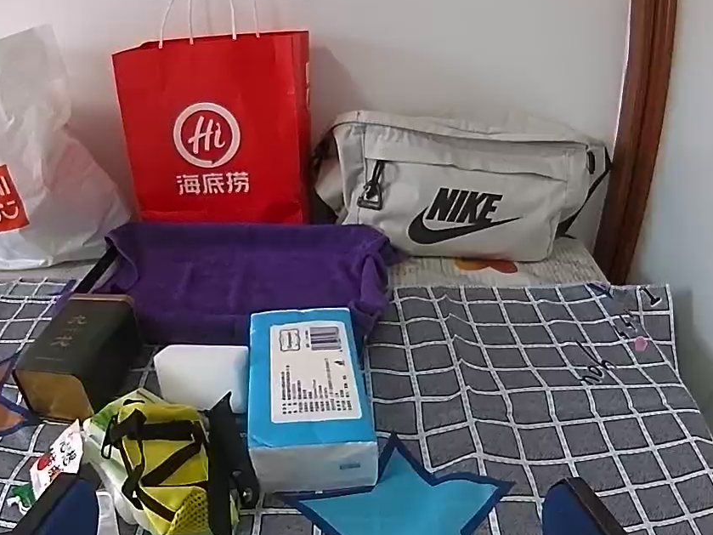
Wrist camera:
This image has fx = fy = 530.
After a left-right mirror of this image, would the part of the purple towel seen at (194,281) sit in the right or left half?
Right.
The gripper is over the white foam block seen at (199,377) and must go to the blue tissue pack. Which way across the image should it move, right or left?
Right.
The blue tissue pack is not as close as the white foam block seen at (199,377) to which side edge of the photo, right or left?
Left.
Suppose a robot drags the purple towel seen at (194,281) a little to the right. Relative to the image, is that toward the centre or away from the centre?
Toward the centre.
